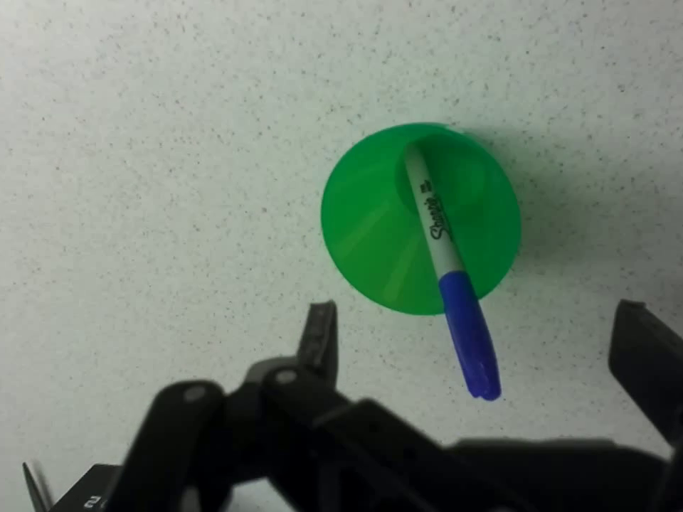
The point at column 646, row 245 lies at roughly 0.25 m from the camera.
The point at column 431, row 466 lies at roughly 0.08 m from the camera.
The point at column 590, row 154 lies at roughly 0.24 m from the camera.
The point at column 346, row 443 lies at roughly 0.09 m from the camera.
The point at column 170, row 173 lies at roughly 0.32 m from the camera.
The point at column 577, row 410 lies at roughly 0.30 m from the camera.
